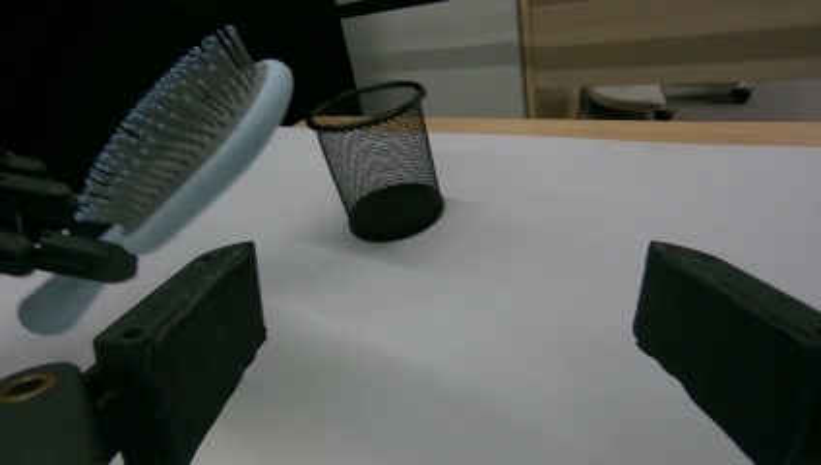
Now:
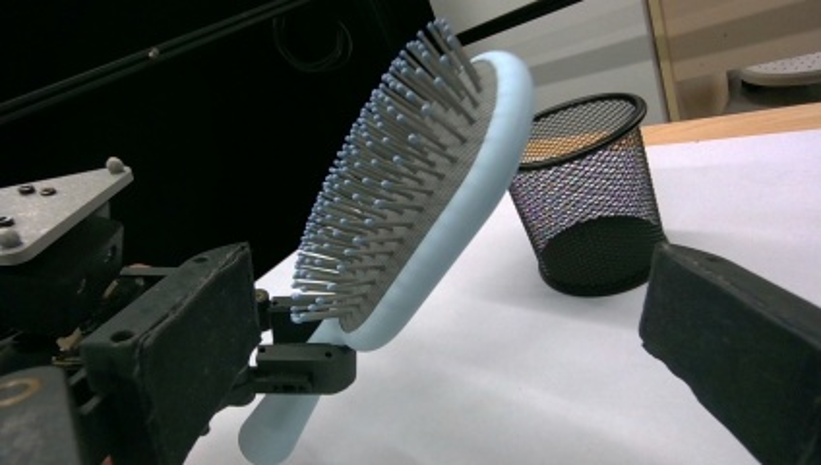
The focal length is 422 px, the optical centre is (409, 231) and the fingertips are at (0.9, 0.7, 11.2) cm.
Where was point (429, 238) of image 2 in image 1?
[199, 173]
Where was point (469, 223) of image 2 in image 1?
[233, 165]
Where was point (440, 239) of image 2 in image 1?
[208, 175]
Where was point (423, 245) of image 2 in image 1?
[194, 177]
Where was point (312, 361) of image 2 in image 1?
[94, 253]
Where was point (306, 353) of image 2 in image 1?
[90, 246]
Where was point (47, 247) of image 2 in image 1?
out of view
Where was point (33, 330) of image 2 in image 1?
out of view
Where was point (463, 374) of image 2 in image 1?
[271, 299]
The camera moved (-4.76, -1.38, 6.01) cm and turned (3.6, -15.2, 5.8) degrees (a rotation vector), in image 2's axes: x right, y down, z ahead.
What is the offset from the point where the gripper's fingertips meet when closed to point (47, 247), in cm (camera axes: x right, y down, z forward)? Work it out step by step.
Match in image 1: out of view, so can't triangulate
Depth ≈ 15.2 cm
Right of the camera ≈ -13.2 cm
Down from the camera ≈ 0.6 cm
Offset = (right, down, depth) - fingertips = (-13.2, 0.6, 15.2) - (0.9, 0.7, 11.2) = (-14.1, -0.1, 4.0) cm
Between the fingers? no
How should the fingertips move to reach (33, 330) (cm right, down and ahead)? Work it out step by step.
Match in image 1: out of view, so can't triangulate
Depth ≈ 15.1 cm
Right of the camera ≈ -13.6 cm
Down from the camera ≈ 3.6 cm
Offset = (right, down, depth) - fingertips = (-13.6, 3.6, 15.1) - (0.9, 0.7, 11.2) = (-14.5, 2.9, 3.9) cm
Between the fingers? no
